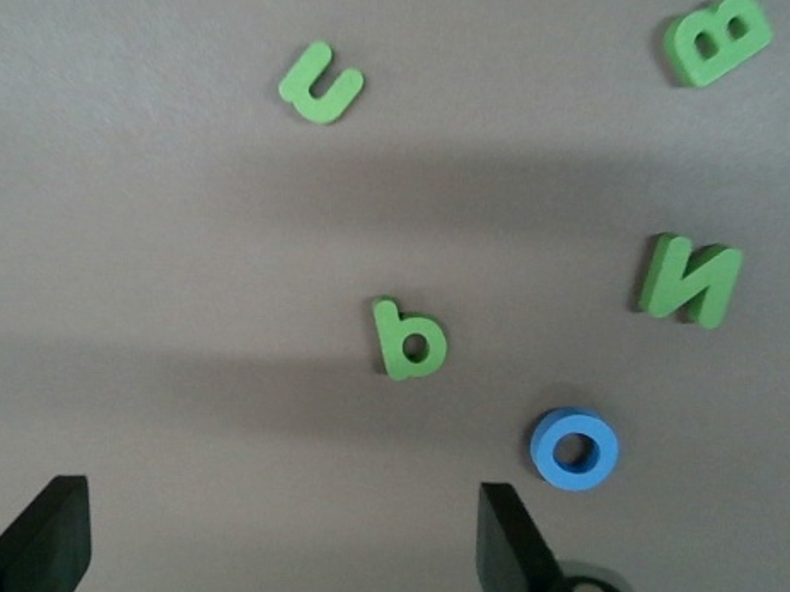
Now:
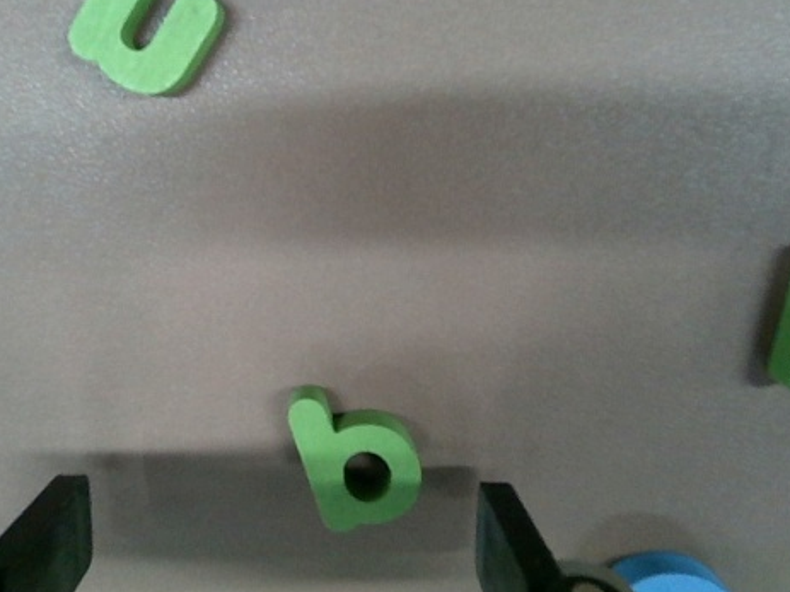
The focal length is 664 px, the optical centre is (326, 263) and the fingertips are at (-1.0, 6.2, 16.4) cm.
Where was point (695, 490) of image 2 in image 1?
[595, 370]
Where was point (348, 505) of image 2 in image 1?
[403, 364]
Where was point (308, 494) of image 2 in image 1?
[378, 359]
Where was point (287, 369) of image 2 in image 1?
[373, 284]
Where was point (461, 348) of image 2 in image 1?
[473, 281]
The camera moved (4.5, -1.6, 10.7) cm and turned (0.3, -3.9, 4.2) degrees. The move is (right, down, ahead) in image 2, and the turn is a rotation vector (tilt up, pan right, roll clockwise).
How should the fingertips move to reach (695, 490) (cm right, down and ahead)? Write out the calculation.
In image 1: (595, 370)
Lens distortion: small
Corrected for the turn = (595, 370) rotated by (-0.3, 3.9, -4.2) degrees = (657, 355)
Parallax in y = 355 - 490 = -135 px
Pixels from centre = 355 - 263 = 92 px
Depth = (focal length * move down - pixels from centre * move ahead) / parallax = (664 * (-1.6) - 92 * 10.7) / (-135) = (-1062.4 - 984.4) / (-135) = -2046.8 / (-135) = 15.2 cm
Right of the camera = (x - centre x) * depth / focal length = (695 - 326) * 15.2 / 664 = 8.4 cm
Down from the camera = (y - centre y) * depth / focal length = (490 - 263) * 15.2 / 664 = 5.2 cm
Offset = (right, down, depth) - fingertips = (8.4, 5.2, 15.2) - (-1.0, 6.2, 16.4) = (9.4, -1.0, -1.2) cm
If I closed now, would that point be between the fingertips? no
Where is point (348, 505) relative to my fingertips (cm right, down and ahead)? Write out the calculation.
In image 1: (403, 364)
Lens distortion: small
Corrected for the turn = (403, 364) rotated by (-0.3, 3.9, -4.2) degrees = (457, 361)
Parallax in y = 361 - 505 = -144 px
Pixels from centre = 361 - 263 = 98 px
Depth = (focal length * move down - pixels from centre * move ahead) / parallax = (664 * (-1.6) - 98 * 10.7) / (-144) = (-1062.4 - 1048.6) / (-144) = -2111 / (-144) = 14.7 cm
Right of the camera = (x - centre x) * depth / focal length = (348 - 326) * 14.7 / 664 = 0.5 cm
Down from the camera = (y - centre y) * depth / focal length = (505 - 263) * 14.7 / 664 = 5.4 cm
Offset = (right, down, depth) - fingertips = (0.5, 5.4, 14.7) - (-1.0, 6.2, 16.4) = (1.5, -0.8, -1.7) cm
If I closed now, would that point be between the fingertips? yes
